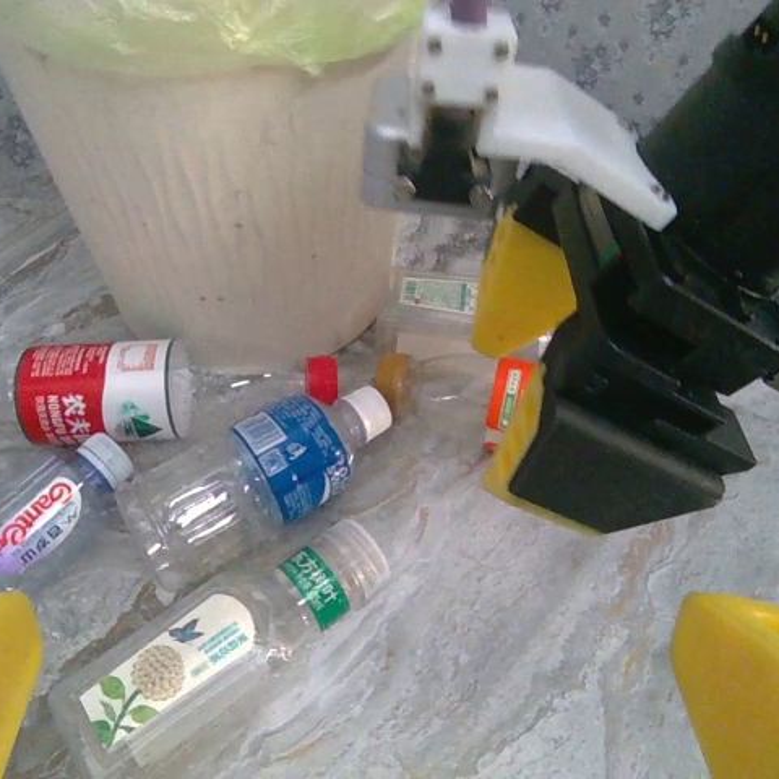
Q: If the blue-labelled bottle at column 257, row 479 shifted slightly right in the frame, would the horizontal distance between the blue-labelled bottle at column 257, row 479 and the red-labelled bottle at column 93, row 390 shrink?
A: no
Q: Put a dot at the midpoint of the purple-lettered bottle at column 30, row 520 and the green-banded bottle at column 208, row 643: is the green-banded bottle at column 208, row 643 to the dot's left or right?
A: right
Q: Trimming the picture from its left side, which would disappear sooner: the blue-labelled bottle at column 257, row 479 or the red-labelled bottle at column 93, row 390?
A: the red-labelled bottle
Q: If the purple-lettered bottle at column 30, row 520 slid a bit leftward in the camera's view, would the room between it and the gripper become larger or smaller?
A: larger
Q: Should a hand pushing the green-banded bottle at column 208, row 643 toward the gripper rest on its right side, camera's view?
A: no
